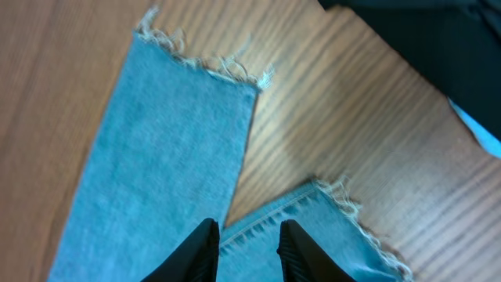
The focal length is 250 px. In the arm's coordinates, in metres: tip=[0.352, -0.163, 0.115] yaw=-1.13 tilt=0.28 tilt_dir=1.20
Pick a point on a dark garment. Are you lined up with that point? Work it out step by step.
Dark garment: at (442, 32)
Going straight down, the gripper lands at: (278, 149)
Offset right in the image ~ 0.103 m
Offset up in the image ~ 0.086 m
Image right, in the arm's axes = (cos(yaw), sin(yaw)) = (cos(-1.13), sin(-1.13)) = (0.427, -0.904)
Image up, in the arm's axes = (-sin(yaw), cos(yaw)) = (0.904, 0.427)
Move = offset right * image right + offset up * image up = 0.103 * (0.427, -0.904) + 0.086 * (0.904, 0.427) = (0.122, -0.056) m
Goal = tip + move = (0.352, -0.163) + (0.122, -0.056) = (0.474, -0.219) m
Length of the move = sqrt(0.122**2 + (-0.056)**2) = 0.134 m
Lined up (within 0.02 m)? 0.134 >= 0.02, so no
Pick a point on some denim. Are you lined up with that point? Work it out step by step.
Denim: at (159, 179)
Going straight down, the gripper lands at: (278, 149)
Offset right in the image ~ -0.114 m
Offset up in the image ~ -0.038 m
Image right, in the arm's axes = (cos(yaw), sin(yaw)) = (cos(-1.13), sin(-1.13)) = (0.427, -0.904)
Image up, in the arm's axes = (-sin(yaw), cos(yaw)) = (0.904, 0.427)
Move = offset right * image right + offset up * image up = -0.114 * (0.427, -0.904) + (-0.038) * (0.904, 0.427) = (-0.083, 0.087) m
Goal = tip + move = (0.352, -0.163) + (-0.083, 0.087) = (0.269, -0.076) m
Length of the move = sqrt((-0.083)**2 + 0.087**2) = 0.120 m
Lined up (within 0.02 m)? 0.120 >= 0.02, so no
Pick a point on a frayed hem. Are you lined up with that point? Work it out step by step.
Frayed hem: at (171, 42)
Going straight down, the gripper lands at: (278, 149)
Offset right in the image ~ -0.094 m
Offset up in the image ~ 0.087 m
Image right, in the arm's axes = (cos(yaw), sin(yaw)) = (cos(-1.13), sin(-1.13)) = (0.427, -0.904)
Image up, in the arm's axes = (-sin(yaw), cos(yaw)) = (0.904, 0.427)
Move = offset right * image right + offset up * image up = -0.094 * (0.427, -0.904) + 0.087 * (0.904, 0.427) = (0.039, 0.122) m
Goal = tip + move = (0.352, -0.163) + (0.039, 0.122) = (0.391, -0.041) m
Length of the move = sqrt(0.039**2 + 0.122**2) = 0.128 m
Lined up (within 0.02 m)? 0.128 >= 0.02, so no
